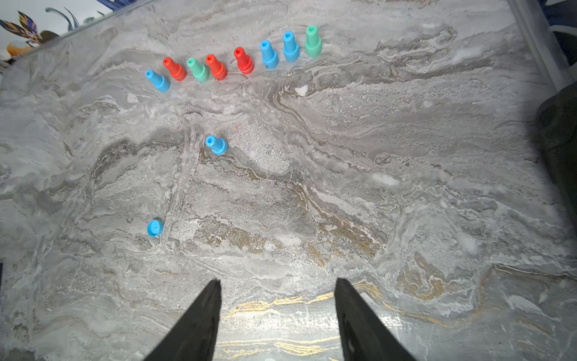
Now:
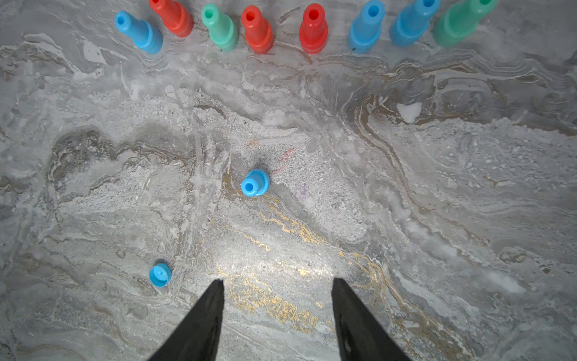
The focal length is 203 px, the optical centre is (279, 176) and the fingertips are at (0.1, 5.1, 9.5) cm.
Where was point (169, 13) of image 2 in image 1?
[172, 67]
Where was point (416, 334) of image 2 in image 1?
[336, 235]
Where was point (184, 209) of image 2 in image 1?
[175, 177]
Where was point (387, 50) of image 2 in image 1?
[285, 64]
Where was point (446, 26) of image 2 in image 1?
[306, 45]
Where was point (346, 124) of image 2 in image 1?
[268, 104]
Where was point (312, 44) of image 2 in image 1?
[243, 67]
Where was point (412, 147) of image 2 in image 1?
[307, 108]
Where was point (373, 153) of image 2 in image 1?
[286, 116]
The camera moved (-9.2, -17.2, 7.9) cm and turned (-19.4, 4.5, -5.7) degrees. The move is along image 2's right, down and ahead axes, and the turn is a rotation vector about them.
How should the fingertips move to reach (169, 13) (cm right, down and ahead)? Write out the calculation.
In image 1: (172, 67)
Lens distortion: small, but non-square pixels can throw off triangulation
Depth ≈ 19.0 cm
Right of the camera ≈ -10.4 cm
Down from the camera ≈ -14.3 cm
Offset = (right, down, depth) - fingertips = (-10.4, -14.3, 19.0) - (0.1, 5.1, 9.5) = (-10.5, -19.4, 9.5) cm
Would the fingertips close on that exact spot? no
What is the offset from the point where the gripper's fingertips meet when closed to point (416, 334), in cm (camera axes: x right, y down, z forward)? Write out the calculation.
In image 1: (336, 235)
Lens distortion: small
Corrected for the turn = (336, 235) rotated by (19.4, -4.5, 5.7) degrees = (315, 169)
Parallax in y = 169 - 334 = -165 px
Pixels from centre = 169 - 176 = -7 px
Depth = (focal length * move down - pixels from centre * move ahead) / parallax = (203 * (-17.2) - (-7) * 7.9) / (-165) = (-3491.6 - (-55.3)) / (-165) = -3436.3 / (-165) = 20.8 cm
Right of the camera ≈ 14.1 cm
Down from the camera ≈ 15.2 cm
Offset = (right, down, depth) - fingertips = (14.1, 15.2, 20.8) - (0.1, 5.1, 9.5) = (14.0, 10.1, 11.3) cm
Would the fingertips close on that exact spot? no
